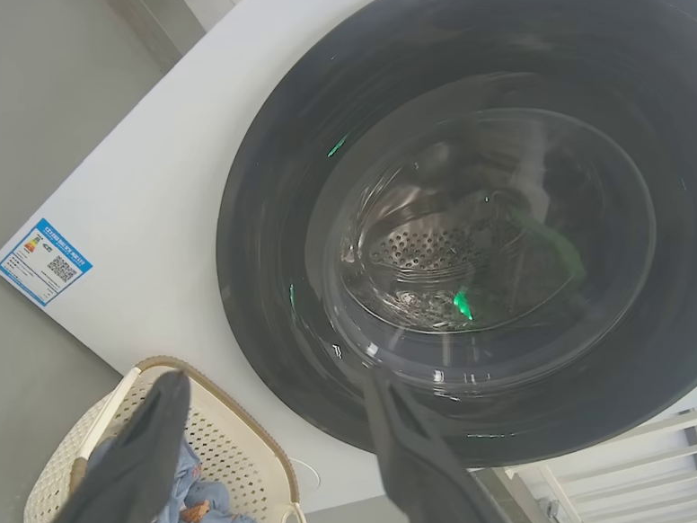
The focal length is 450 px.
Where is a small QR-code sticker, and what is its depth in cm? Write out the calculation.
Position in the image: (43, 263)
Edge pixels: (19, 241), (66, 288)
Apparent span = sqrt((66 - 19)**2 + (288 - 241)**2) = 66 px
True span ~ 6.7 cm
Distance = focal length * true span / apparent span = 450 * 6.7 / 66 = 45.7 cm
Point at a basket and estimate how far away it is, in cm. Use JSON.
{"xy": [242, 456], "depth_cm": 59.4}
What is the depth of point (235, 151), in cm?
37.4
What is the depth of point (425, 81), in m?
0.32
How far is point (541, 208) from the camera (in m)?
0.41
